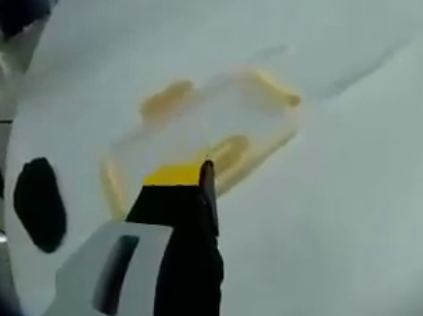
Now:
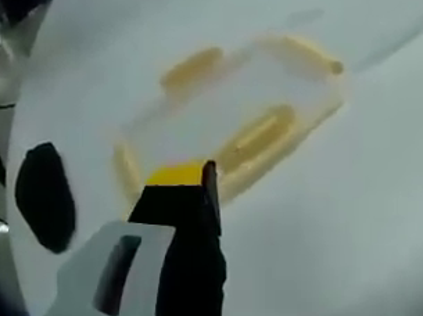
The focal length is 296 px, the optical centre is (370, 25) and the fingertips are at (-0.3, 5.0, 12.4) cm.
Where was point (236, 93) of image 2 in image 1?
[204, 122]
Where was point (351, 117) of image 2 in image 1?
[302, 146]
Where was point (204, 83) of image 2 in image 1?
[177, 112]
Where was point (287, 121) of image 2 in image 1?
[241, 149]
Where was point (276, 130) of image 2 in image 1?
[230, 158]
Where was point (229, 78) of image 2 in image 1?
[198, 108]
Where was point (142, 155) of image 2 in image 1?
[124, 174]
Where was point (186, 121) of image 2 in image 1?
[161, 145]
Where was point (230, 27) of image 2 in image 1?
[210, 55]
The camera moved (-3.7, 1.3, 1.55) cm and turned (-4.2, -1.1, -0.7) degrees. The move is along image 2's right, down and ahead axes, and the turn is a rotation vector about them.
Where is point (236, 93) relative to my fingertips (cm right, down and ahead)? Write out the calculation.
Same point in image 1: (204, 122)
Lens distortion: too large to triangulate
Depth ≈ 22.3 cm
Right of the camera ≈ -11.2 cm
Down from the camera ≈ 5.7 cm
Offset = (right, down, depth) - fingertips = (-11.2, 5.7, 22.3) - (-0.3, 5.0, 12.4) = (-10.9, 0.7, 9.9) cm
Between the fingers? no
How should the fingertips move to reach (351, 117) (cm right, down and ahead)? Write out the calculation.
Same point in image 1: (302, 146)
Lens distortion: too large to triangulate
Depth ≈ 21.1 cm
Right of the camera ≈ -1.4 cm
Down from the camera ≈ 6.8 cm
Offset = (right, down, depth) - fingertips = (-1.4, 6.8, 21.1) - (-0.3, 5.0, 12.4) = (-1.1, 1.8, 8.7) cm
Between the fingers? no
